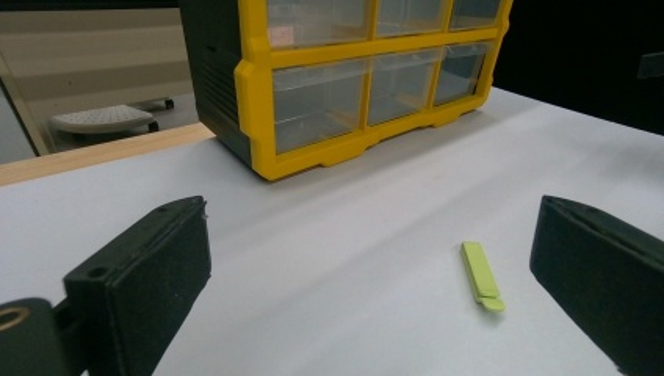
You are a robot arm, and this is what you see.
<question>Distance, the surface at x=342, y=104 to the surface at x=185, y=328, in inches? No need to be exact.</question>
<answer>About 10 in</answer>
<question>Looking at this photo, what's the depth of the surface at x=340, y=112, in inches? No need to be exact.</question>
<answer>About 14 in</answer>
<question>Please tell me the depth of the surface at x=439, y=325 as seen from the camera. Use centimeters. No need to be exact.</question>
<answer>About 21 cm</answer>
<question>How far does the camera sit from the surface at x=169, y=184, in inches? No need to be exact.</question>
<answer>About 13 in</answer>
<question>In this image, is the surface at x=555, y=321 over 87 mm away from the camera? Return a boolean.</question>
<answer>True</answer>
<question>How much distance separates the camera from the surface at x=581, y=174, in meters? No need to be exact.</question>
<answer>About 0.38 m</answer>
